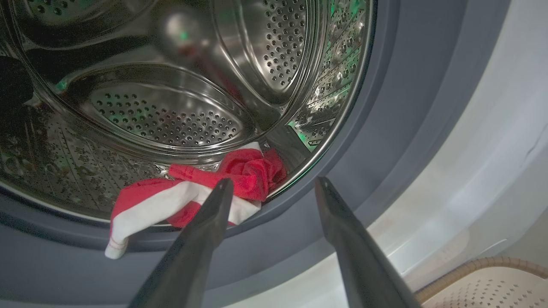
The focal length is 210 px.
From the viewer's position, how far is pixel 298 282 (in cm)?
17.0

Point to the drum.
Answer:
(171, 124)
